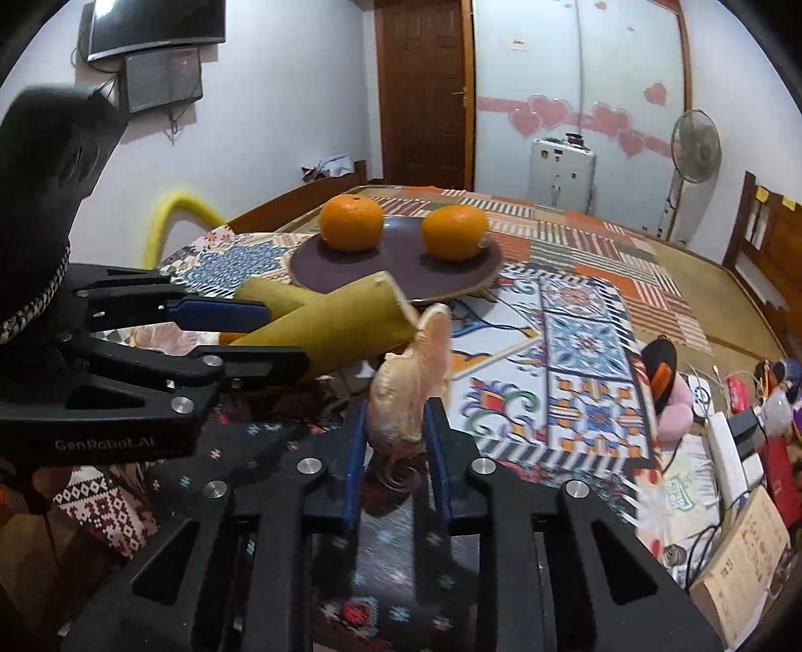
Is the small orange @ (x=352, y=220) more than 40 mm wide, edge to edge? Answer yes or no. yes
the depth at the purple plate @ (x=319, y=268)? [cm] 27.7 cm or so.
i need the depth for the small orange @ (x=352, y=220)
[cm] Somewhere near 27.6 cm.
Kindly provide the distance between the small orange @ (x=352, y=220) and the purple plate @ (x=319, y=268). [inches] About 2.1 in apart.
